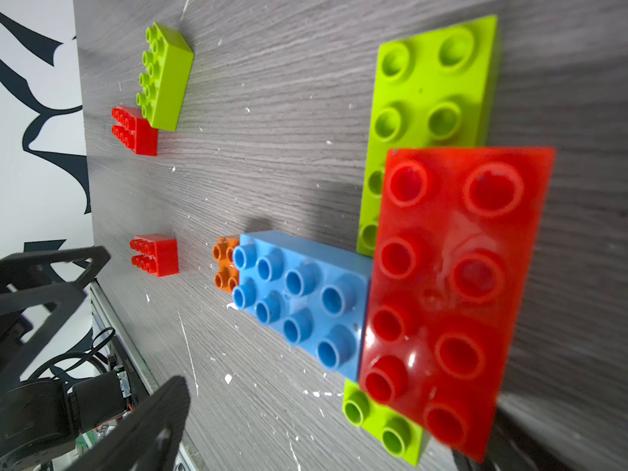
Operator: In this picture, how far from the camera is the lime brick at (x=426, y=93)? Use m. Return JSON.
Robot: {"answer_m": 0.074}
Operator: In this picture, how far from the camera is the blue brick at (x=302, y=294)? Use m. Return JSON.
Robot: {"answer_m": 0.087}
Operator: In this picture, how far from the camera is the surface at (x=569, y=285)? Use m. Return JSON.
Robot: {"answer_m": 0.072}
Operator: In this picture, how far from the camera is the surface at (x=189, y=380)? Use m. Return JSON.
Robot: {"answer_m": 0.277}
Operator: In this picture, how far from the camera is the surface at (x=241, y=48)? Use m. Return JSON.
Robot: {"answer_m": 0.162}
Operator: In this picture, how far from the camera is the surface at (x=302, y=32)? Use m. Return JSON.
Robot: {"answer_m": 0.128}
